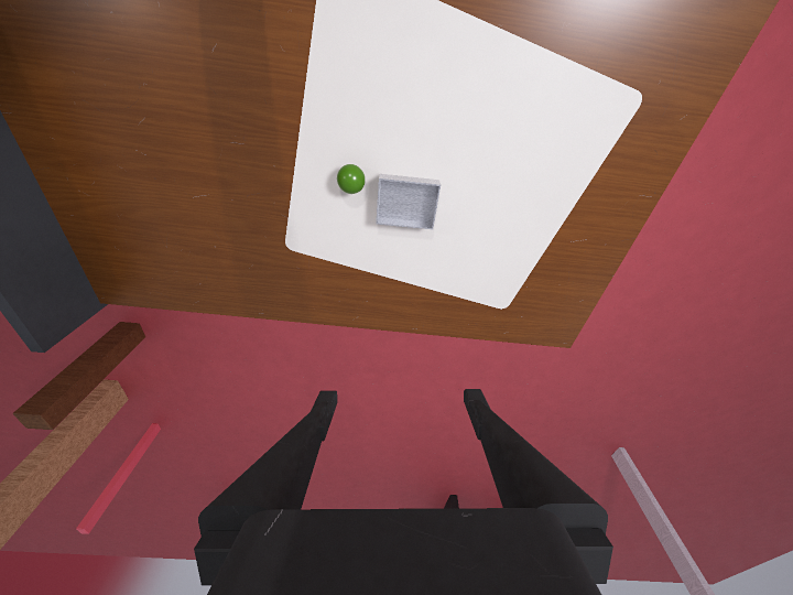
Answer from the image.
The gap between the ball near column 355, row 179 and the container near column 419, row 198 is 2 cm.
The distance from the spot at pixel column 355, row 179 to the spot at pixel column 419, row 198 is 10 cm.
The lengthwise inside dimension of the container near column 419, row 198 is 8 cm.
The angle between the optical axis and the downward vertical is 35 degrees.
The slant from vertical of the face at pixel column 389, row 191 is 90 degrees.
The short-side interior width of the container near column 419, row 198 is 6 cm.
